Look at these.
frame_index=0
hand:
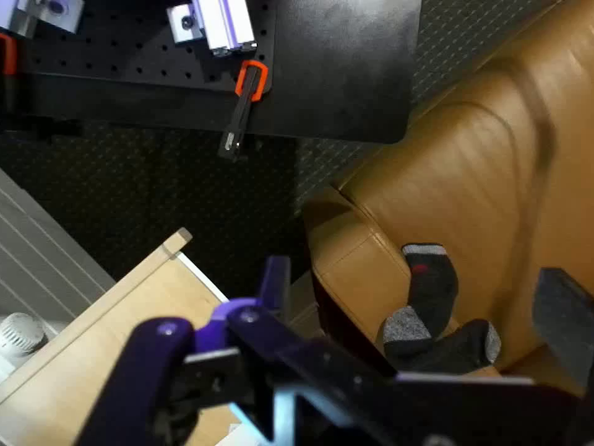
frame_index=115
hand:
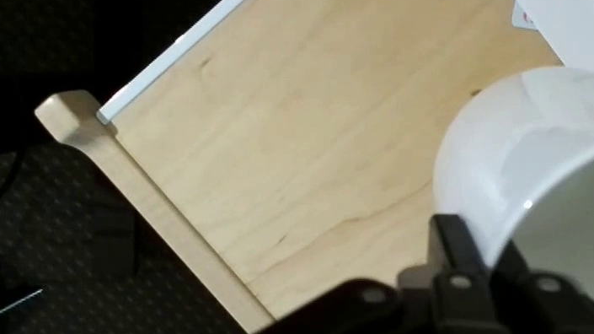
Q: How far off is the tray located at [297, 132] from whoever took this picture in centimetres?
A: 36.8cm
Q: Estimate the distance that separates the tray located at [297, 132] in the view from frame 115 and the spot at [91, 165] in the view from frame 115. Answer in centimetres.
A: 86.5cm
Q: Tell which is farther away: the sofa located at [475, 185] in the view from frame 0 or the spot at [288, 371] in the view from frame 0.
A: the sofa located at [475, 185] in the view from frame 0
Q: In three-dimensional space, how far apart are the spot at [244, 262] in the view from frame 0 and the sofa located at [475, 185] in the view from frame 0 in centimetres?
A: 72.5cm
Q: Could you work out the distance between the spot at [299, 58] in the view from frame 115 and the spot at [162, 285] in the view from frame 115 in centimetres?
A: 90.6cm
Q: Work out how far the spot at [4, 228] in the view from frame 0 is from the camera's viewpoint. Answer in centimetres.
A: 95.8cm
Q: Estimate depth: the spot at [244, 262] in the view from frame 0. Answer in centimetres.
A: 128.1cm
